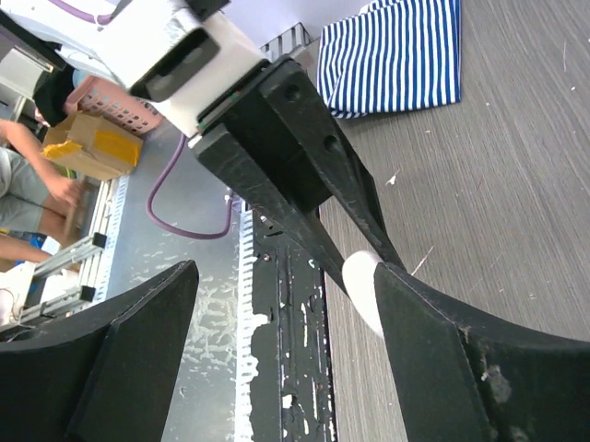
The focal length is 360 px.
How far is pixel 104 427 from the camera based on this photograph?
0.078 meters

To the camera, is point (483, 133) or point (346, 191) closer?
point (346, 191)

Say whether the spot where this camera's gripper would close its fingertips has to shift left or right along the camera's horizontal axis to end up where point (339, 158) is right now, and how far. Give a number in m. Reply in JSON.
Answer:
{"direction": "right", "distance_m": 0.028}

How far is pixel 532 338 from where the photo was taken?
0.226ft

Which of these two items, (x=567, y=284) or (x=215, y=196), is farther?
(x=215, y=196)

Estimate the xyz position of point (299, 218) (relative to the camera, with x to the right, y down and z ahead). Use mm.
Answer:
(5, -3, 194)

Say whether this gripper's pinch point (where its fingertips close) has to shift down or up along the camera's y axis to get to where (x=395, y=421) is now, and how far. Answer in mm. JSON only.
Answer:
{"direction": "down", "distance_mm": 159}

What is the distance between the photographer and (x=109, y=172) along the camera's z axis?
0.808 m

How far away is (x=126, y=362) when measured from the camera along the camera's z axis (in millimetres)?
87

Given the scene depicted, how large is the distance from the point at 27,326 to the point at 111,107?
50.7 centimetres

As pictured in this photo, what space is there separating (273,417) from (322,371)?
0.076m

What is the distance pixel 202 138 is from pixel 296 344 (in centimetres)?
29.4

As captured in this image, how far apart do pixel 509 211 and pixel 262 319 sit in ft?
0.967

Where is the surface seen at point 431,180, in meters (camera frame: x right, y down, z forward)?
(0.154, -0.048, 0.391)

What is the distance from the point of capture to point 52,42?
38.5 cm

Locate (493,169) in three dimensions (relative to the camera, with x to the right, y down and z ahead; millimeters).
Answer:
(202, -55, 357)

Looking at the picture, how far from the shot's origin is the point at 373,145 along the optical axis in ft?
1.490

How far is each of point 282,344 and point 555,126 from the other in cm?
35.7

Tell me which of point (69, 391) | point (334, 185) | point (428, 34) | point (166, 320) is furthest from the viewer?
point (428, 34)

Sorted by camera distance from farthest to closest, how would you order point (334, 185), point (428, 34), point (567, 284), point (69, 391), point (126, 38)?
1. point (428, 34)
2. point (567, 284)
3. point (334, 185)
4. point (126, 38)
5. point (69, 391)

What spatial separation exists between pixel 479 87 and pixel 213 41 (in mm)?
348

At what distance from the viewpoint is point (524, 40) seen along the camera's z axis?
39.0 centimetres

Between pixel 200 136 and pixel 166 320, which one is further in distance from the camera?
pixel 200 136

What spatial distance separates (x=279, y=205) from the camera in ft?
0.635

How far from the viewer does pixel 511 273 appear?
1.033ft

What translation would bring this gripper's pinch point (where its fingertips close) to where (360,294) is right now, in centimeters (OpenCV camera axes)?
(3.7, 1.7, 3.1)

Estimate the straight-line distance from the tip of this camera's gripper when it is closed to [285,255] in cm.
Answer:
31.8
